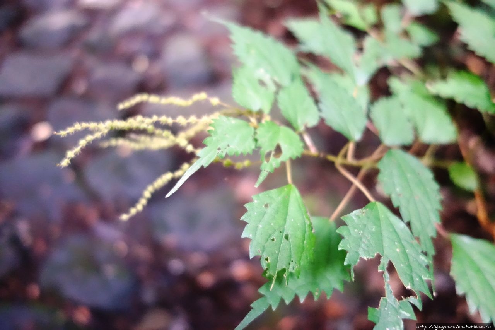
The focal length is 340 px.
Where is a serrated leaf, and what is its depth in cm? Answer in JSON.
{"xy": [309, 274], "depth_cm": 22.5}
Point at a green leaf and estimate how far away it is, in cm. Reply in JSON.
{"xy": [412, 194], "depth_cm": 23.4}
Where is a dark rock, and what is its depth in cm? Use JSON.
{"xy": [89, 274], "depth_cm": 39.7}
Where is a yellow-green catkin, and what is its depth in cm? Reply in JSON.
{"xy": [166, 100], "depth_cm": 21.9}
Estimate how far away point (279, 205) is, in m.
0.216
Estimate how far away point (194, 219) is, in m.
0.415
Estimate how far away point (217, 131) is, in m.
0.205
